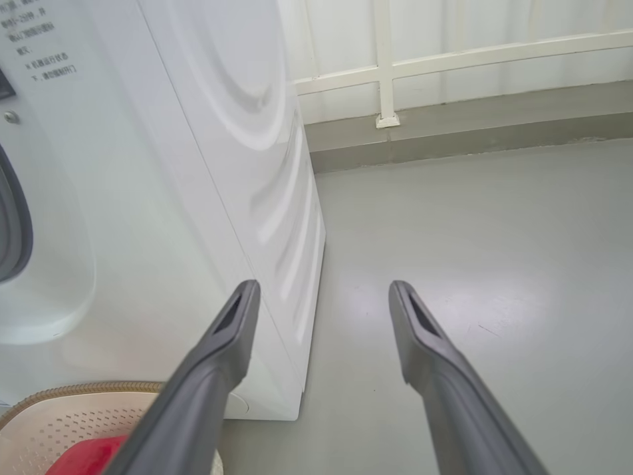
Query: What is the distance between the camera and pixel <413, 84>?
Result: In camera coordinates, pixel <413, 84> has a depth of 46.3 in.
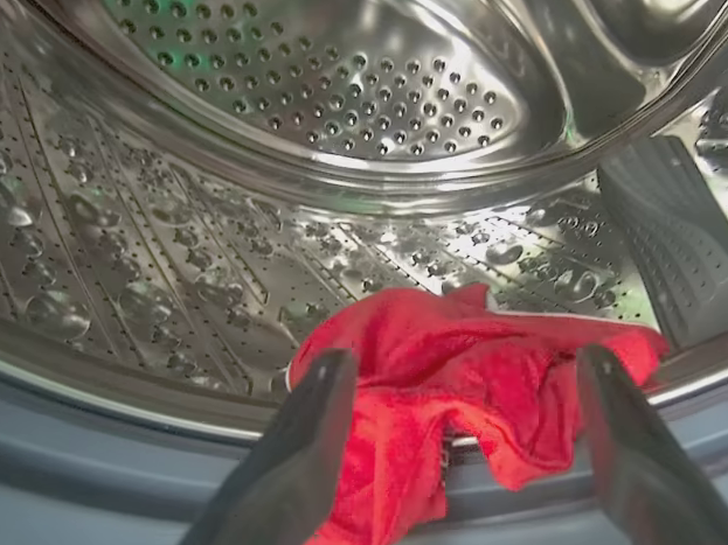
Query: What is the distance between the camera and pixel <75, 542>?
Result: In camera coordinates, pixel <75, 542> has a depth of 7.5 in.
